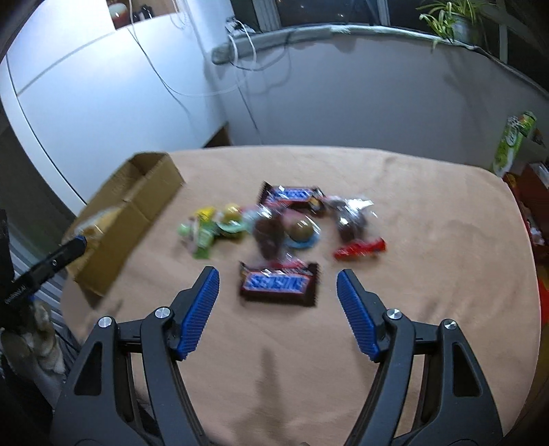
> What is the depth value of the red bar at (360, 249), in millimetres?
192
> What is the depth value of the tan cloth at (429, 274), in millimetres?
166
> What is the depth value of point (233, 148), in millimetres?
380
